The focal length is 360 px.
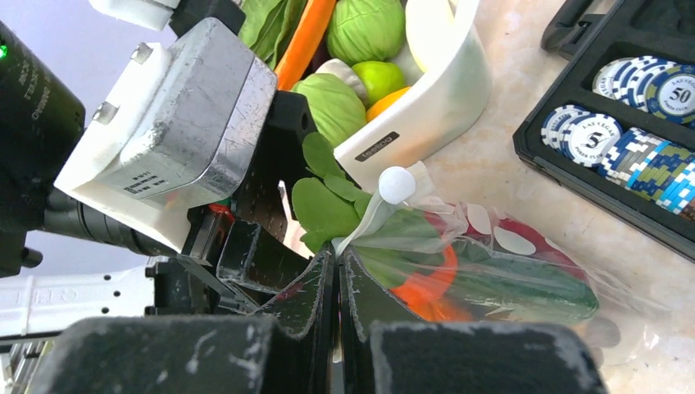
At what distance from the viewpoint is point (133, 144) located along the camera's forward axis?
7.3 centimetres

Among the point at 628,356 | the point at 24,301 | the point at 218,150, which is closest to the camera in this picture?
the point at 218,150

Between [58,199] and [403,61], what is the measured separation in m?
0.382

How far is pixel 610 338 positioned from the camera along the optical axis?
0.897ft

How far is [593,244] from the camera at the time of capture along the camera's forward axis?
0.295 meters

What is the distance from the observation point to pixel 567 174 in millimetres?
271

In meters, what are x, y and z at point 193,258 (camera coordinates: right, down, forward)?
(-0.055, 0.021, 0.126)

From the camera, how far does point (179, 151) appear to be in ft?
0.235

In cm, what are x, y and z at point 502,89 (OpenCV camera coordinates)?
(16.2, -11.5, 36.7)

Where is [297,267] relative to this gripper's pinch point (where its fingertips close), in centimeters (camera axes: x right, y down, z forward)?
(-1.7, 0.8, 0.1)

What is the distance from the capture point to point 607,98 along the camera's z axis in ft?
0.870

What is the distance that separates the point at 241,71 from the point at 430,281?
0.119 meters

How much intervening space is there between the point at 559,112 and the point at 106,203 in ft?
1.014

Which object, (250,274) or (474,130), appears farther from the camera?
(474,130)

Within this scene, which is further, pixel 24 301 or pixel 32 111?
pixel 24 301

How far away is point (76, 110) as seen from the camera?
13.9cm

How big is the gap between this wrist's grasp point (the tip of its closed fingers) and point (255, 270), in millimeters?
39

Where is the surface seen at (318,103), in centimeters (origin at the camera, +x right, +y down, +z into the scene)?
(-2.7, -8.7, 32.3)

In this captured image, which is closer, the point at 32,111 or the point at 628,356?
the point at 32,111

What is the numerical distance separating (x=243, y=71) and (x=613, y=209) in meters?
0.288

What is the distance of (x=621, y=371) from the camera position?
27.0 centimetres

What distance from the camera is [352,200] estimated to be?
152 millimetres

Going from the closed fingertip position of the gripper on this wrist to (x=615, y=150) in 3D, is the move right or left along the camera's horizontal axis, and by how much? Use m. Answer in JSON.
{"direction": "right", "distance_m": 0.189}

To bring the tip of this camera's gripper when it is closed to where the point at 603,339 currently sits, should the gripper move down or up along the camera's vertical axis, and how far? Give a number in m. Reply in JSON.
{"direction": "down", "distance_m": 0.089}

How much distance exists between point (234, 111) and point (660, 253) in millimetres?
332

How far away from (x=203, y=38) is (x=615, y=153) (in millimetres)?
272

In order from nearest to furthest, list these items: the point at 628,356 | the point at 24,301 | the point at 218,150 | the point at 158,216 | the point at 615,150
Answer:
1. the point at 218,150
2. the point at 158,216
3. the point at 615,150
4. the point at 628,356
5. the point at 24,301
